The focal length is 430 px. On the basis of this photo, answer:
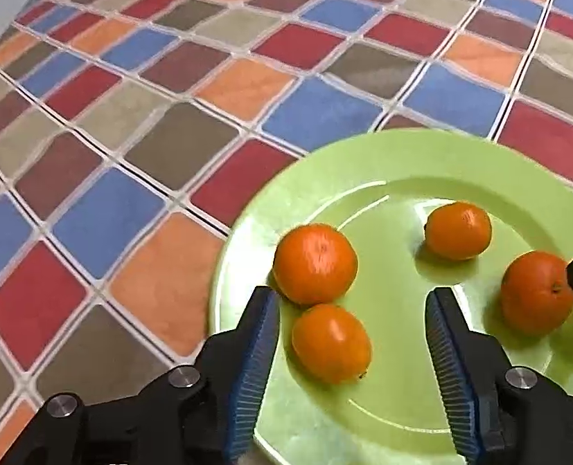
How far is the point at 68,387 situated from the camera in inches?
7.98

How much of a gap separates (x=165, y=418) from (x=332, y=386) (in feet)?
0.41

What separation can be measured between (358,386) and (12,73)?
49.6cm

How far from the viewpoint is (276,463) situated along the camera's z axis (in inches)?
6.20

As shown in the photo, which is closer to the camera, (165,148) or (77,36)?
(165,148)

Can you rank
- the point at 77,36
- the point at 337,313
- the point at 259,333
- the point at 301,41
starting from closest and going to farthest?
1. the point at 259,333
2. the point at 337,313
3. the point at 301,41
4. the point at 77,36

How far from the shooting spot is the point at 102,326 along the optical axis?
22.2 cm

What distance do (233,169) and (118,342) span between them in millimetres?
132

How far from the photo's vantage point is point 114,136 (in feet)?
1.02

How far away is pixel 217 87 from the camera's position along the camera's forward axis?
0.33 metres

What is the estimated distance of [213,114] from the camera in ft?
1.02

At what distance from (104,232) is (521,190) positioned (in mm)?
259

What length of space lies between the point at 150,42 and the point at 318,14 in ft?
0.57

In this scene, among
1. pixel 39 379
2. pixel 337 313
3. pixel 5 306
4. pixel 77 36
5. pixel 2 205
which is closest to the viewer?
pixel 337 313

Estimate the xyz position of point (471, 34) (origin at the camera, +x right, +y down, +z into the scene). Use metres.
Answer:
(0.176, -0.192, 0.352)

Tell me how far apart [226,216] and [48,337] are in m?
0.13

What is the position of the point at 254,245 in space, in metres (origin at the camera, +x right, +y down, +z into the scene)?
(-0.016, 0.007, 0.219)

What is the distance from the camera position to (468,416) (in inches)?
2.78

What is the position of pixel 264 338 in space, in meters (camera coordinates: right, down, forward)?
(-0.006, 0.027, 0.108)

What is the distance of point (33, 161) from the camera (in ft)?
1.01

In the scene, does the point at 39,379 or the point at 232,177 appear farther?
the point at 232,177

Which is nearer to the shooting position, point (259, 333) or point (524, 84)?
point (259, 333)

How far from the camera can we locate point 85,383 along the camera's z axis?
203 millimetres
